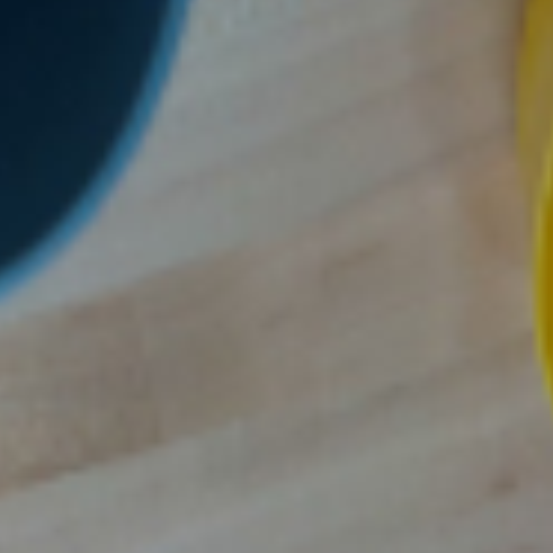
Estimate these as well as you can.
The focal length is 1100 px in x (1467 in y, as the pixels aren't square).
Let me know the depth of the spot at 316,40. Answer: 8.9 in.
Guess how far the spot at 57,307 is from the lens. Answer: 9.6 in.
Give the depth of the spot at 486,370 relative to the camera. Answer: 10.4 in.
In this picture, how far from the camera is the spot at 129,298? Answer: 9.6 in.
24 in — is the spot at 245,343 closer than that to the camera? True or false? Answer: True.
